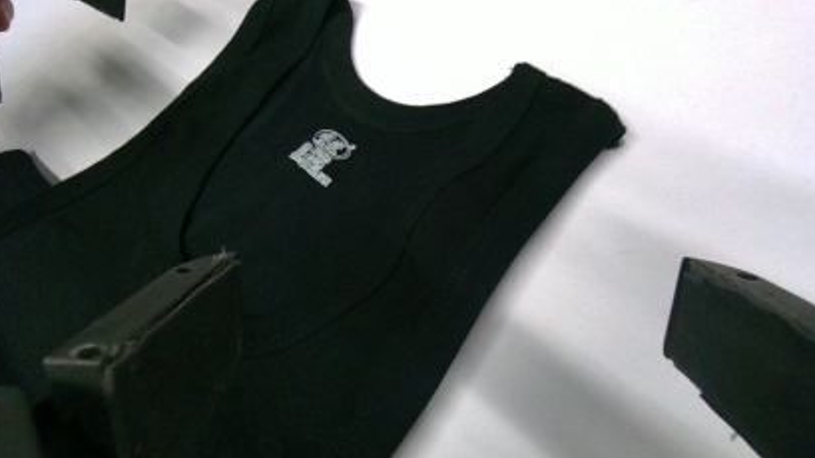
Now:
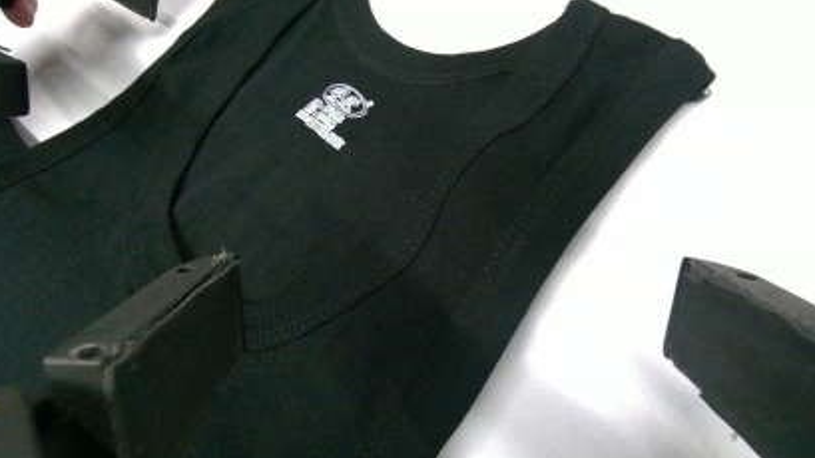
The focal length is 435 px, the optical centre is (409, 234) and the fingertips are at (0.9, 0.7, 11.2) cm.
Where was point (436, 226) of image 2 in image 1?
[405, 251]
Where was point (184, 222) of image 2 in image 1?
[193, 248]
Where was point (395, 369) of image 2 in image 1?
[372, 368]
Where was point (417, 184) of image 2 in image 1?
[390, 216]
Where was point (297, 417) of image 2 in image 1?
[292, 410]
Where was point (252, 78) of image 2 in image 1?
[251, 124]
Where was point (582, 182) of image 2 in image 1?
[521, 215]
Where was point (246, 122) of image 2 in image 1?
[246, 162]
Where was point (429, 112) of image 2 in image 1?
[402, 155]
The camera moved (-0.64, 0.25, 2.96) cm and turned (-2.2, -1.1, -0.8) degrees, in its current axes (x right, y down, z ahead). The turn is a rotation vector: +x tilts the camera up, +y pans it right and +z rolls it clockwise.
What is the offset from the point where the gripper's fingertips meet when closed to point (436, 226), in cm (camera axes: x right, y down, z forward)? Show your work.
Match in image 1: (405, 251)
Lens distortion: small
With the camera's turn undone = (405, 251) rotated by (2.2, 1.1, 0.8) degrees = (413, 234)
Parallax in x = 413 - 436 = -23 px
Pixels from centre = 413 - 409 = 4 px
Depth = (focal length × move right - pixels from centre × move ahead) / parallax = (435 × (-0.64) - 4 × 2.96) / (-23) = (-278.4 - 11.84) / (-23) = -290.24 / (-23) = 12.6 cm
Right of the camera = (x - centre x) × depth / focal length = (436 - 409) × 12.6 / 435 = 0.8 cm
Down from the camera = (y - centre y) × depth / focal length = (226 - 234) × 12.6 / 435 = -0.2 cm
From the fingertips = (right, down, depth) - fingertips = (0.8, -0.2, 12.6) - (0.9, 0.7, 11.2) = (-0.1, -0.9, 1.4) cm
Would the fingertips close on that exact spot? no
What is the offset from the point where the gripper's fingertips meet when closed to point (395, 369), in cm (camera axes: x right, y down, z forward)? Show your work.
Match in image 1: (372, 368)
Lens distortion: small
With the camera's turn undone = (372, 368) rotated by (2.2, 1.1, 0.8) degrees = (379, 349)
Parallax in y = 349 - 369 = -20 px
Pixels from centre = 349 - 234 = 115 px
Depth = (focal length × move down - pixels from centre × move ahead) / parallax = (435 × 0.25 - 115 × 2.96) / (-20) = (108.75 - 340.4) / (-20) = -231.65 / (-20) = 11.6 cm
Right of the camera = (x - centre x) × depth / focal length = (395 - 409) × 11.6 / 435 = -0.4 cm
Down from the camera = (y - centre y) × depth / focal length = (369 - 234) × 11.6 / 435 = 3.6 cm
From the fingertips = (right, down, depth) - fingertips = (-0.4, 3.6, 11.6) - (0.9, 0.7, 11.2) = (-1.3, 2.9, 0.4) cm
Would the fingertips close on that exact spot? no
